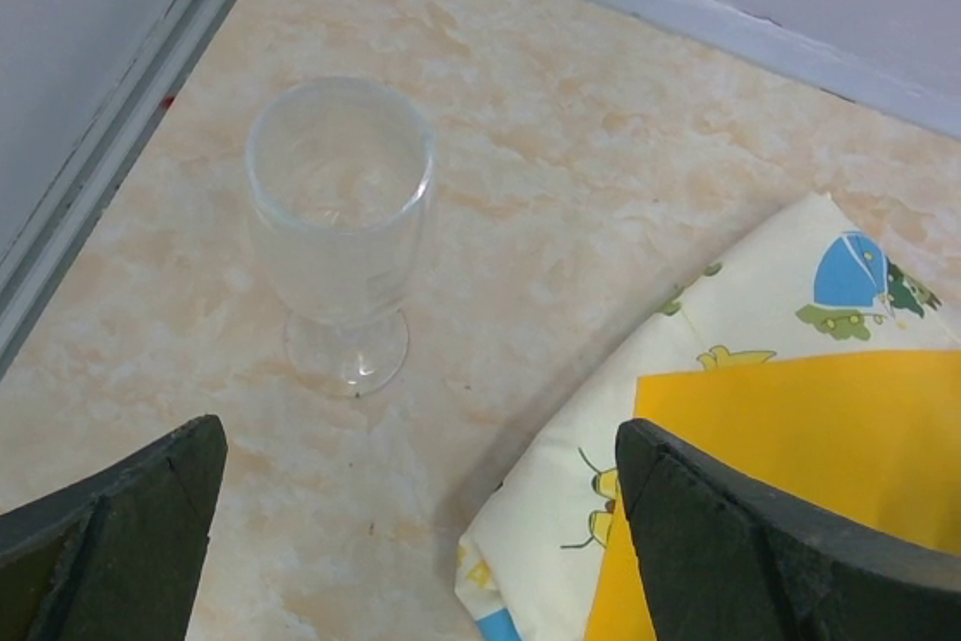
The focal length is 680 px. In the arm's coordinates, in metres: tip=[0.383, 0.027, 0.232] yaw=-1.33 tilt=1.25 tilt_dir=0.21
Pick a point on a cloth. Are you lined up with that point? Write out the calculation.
Cloth: pixel (806, 289)
Spot straight below the gripper: (384, 538)
Offset right in the image ≈ 0.221 m
Offset up in the image ≈ 0.126 m
Image right, in the arm's axes = (cos(yaw), sin(yaw)) = (cos(-1.33), sin(-1.33)) = (0.238, -0.971)
Image up, in the arm's axes = (-sin(yaw), cos(yaw)) = (0.971, 0.238)
Move = offset right × image right + offset up × image up = 0.221 × (0.238, -0.971) + 0.126 × (0.971, 0.238) = (0.175, -0.185) m
New position = tip + move = (0.383, 0.027) + (0.175, -0.185) = (0.558, -0.158) m
Distance to move = √(0.175² + (-0.185)²) = 0.255 m
Lined up (within 0.02 m)? 0.255 ≥ 0.02, so no
